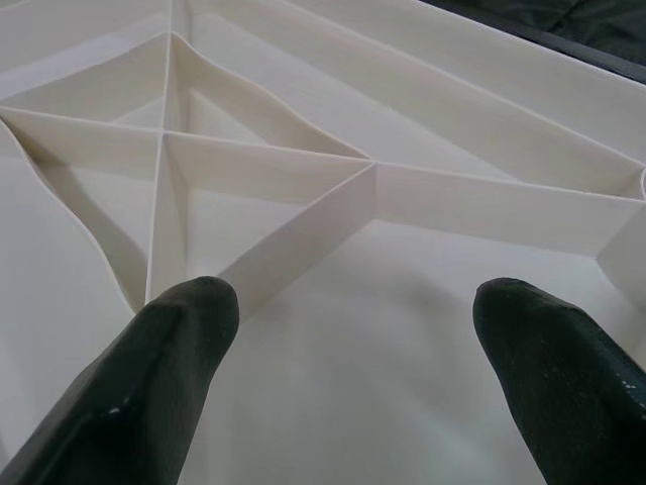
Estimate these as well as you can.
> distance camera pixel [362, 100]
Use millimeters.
Around 209 millimeters.
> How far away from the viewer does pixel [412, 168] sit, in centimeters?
Its depth is about 14.4 centimeters.
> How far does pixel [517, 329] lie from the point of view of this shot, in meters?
The depth is 0.083 meters.
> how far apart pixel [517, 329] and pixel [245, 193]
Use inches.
roughly 4.5 inches
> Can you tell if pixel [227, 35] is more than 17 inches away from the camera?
No.
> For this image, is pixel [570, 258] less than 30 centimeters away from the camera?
Yes.
